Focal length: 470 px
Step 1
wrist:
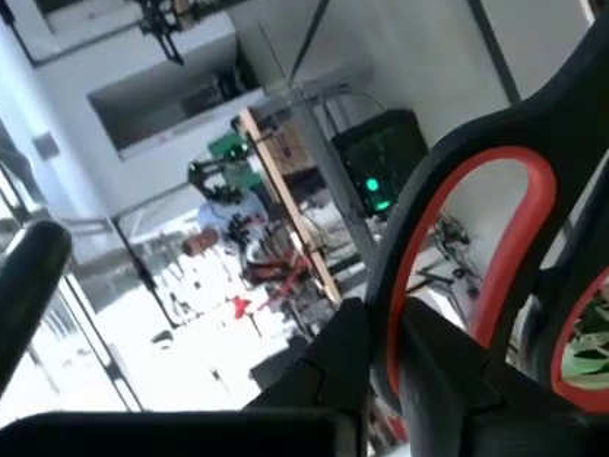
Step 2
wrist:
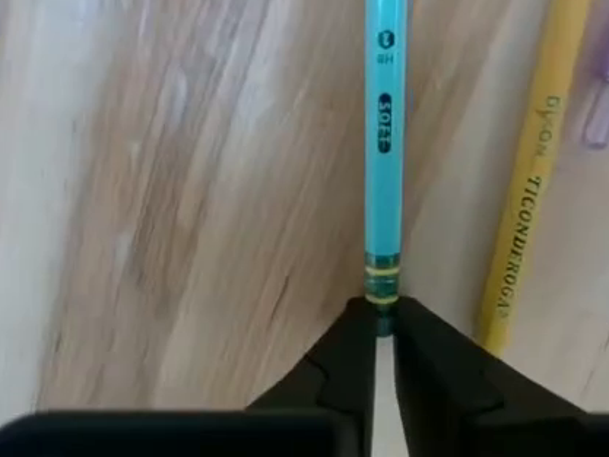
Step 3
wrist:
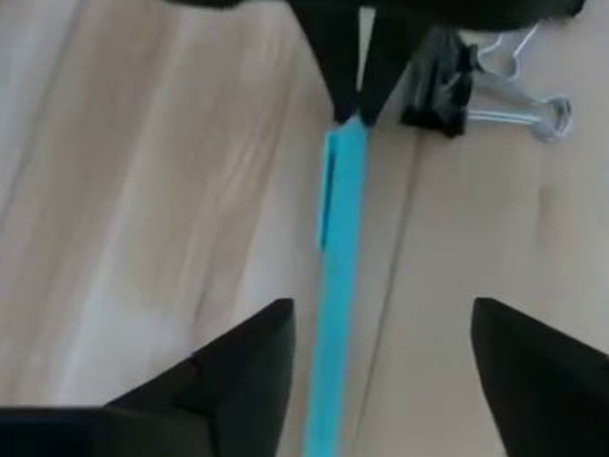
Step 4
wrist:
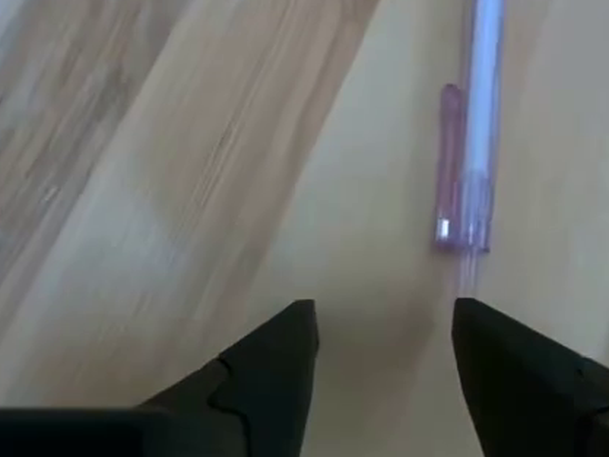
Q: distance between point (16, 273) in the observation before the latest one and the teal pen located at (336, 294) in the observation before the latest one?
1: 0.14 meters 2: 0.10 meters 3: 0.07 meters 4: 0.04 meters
2
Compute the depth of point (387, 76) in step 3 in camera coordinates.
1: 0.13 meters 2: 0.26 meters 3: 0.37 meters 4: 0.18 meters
1
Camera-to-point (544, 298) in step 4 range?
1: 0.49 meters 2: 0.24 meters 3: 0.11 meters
3
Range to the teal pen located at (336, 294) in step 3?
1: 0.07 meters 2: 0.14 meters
2
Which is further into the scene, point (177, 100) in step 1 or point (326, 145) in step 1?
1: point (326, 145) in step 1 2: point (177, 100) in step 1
2
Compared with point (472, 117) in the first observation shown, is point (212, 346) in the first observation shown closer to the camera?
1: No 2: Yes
1
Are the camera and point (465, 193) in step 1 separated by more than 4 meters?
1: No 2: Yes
1
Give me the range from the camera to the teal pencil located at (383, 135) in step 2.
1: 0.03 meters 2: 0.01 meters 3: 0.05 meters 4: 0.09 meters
4
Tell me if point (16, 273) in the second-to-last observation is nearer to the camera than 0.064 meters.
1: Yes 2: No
2
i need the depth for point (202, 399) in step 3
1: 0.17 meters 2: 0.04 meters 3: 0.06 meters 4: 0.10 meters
3
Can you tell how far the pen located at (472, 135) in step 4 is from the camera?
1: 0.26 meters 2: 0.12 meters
2
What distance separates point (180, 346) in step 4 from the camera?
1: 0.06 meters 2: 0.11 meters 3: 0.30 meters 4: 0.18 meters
2
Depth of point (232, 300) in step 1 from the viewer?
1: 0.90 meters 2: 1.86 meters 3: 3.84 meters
3
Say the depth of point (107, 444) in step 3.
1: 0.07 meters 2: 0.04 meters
2
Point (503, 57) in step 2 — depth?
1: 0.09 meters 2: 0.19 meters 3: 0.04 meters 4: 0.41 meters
1
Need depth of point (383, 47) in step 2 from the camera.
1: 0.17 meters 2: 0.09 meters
2
